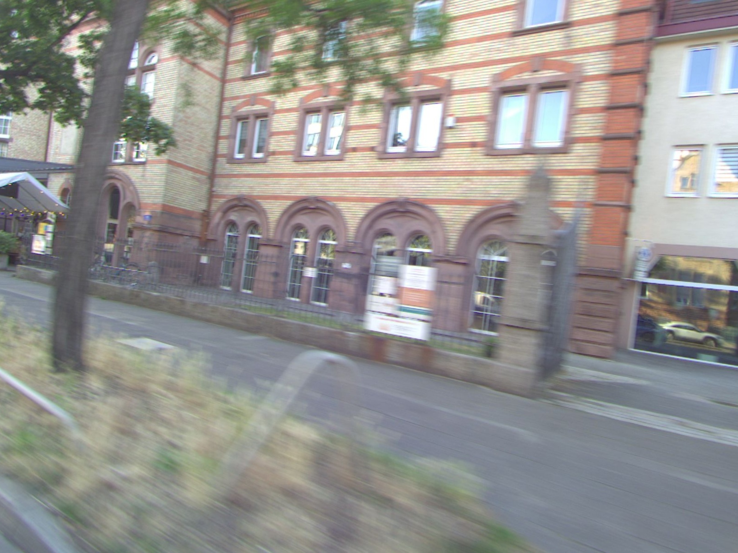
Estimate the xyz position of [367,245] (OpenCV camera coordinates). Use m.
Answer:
(-0.05, -0.94, 14.53)

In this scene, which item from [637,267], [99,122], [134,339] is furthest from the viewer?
[637,267]

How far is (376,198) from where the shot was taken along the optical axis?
46.9 ft

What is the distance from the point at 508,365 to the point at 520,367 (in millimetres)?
152

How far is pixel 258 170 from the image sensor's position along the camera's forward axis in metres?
17.0

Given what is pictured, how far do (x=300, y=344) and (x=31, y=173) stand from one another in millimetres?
21441

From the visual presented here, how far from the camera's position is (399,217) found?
14028 mm

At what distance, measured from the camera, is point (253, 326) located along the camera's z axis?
27.6ft

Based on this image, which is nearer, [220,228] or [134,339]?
[134,339]

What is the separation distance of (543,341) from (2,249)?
17.0m

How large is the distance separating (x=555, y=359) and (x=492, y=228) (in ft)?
19.3

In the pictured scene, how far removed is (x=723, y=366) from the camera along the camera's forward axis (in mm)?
13100

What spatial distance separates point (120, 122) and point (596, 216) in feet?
33.3

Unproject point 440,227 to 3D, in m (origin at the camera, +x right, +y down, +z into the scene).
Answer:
(2.06, -1.35, 13.10)

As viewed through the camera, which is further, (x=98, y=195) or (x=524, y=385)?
(x=524, y=385)

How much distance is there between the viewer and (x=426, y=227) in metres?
13.5

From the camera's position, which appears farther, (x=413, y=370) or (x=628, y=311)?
(x=628, y=311)

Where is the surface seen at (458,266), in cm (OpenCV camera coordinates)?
(251, -26, 1273)

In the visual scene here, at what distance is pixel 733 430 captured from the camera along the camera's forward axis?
5.24 m

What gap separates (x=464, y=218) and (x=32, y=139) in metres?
25.3

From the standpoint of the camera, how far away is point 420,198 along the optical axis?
44.3 feet

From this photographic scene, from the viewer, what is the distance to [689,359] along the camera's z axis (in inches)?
547

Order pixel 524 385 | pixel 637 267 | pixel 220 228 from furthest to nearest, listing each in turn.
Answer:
pixel 220 228 > pixel 637 267 > pixel 524 385
